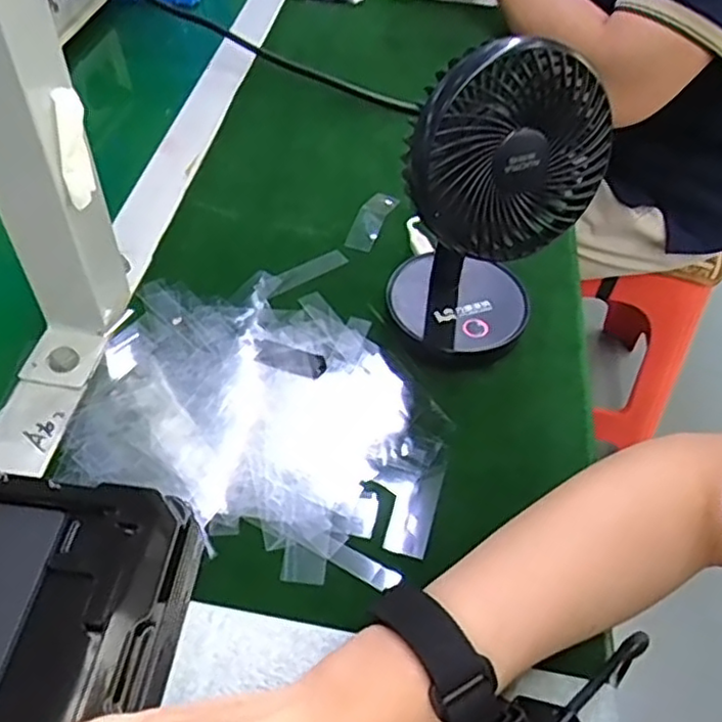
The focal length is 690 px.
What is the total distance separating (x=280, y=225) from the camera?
0.522 m

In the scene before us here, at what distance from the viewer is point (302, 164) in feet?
1.914

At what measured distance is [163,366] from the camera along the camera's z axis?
0.420m

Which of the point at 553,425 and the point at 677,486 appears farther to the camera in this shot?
the point at 553,425

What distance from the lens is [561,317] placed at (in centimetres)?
48.6

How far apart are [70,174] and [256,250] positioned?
16.9 centimetres

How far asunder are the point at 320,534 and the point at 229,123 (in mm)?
395

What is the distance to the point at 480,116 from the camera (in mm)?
310

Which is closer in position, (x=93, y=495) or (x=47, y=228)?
(x=93, y=495)

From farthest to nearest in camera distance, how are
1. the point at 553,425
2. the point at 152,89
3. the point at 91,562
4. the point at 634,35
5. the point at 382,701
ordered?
1. the point at 152,89
2. the point at 634,35
3. the point at 553,425
4. the point at 91,562
5. the point at 382,701

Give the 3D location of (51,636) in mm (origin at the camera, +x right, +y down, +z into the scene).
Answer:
(-127, 113, 282)

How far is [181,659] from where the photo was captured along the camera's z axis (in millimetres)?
315

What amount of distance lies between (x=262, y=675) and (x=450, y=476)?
0.142 metres

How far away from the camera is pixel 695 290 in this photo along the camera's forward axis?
3.823ft

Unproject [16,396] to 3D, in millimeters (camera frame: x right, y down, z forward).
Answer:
(-202, 21, 402)

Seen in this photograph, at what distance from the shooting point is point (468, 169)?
12.73 inches

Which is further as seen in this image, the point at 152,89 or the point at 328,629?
the point at 152,89

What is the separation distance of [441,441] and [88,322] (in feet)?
0.753

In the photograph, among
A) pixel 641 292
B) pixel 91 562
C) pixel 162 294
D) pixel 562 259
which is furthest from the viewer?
pixel 641 292

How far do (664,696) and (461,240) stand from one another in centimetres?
62.7

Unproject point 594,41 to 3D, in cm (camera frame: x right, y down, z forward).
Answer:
(24.9, -34.1, 73.2)

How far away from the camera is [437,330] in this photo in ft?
1.401

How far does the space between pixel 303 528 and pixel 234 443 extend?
6.5 cm
